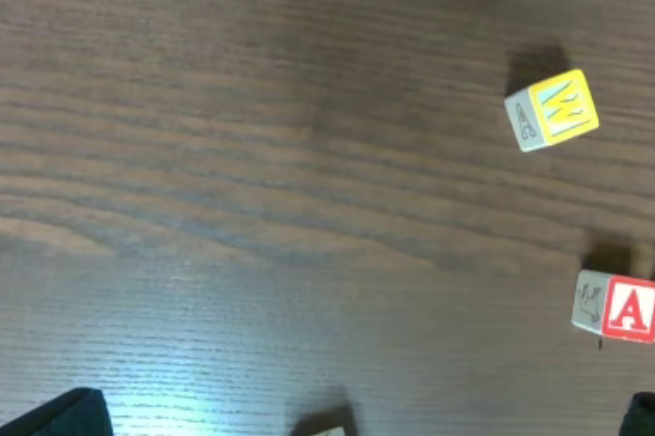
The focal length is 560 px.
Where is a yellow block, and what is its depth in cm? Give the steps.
Position in the image: (563, 103)
Edge pixels: (553, 77), (575, 136)
Size in the image = √((575 − 553)² + (136 − 77)²) = 63 px
Physical size ≈ 3.0 cm
Distance from the camera = focal length × physical size ÷ size in the image = 560 × 3.0 ÷ 63 = 26.7 cm
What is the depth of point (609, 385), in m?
0.303
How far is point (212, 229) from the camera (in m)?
0.274
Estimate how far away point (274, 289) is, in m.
0.279
